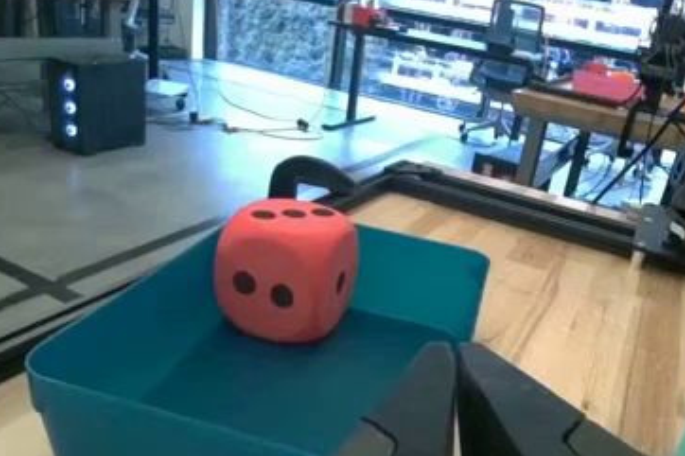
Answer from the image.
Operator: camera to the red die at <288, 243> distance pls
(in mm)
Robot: It's 392 mm away.
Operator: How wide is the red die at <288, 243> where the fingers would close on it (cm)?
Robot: The red die at <288, 243>: about 9.9 cm.
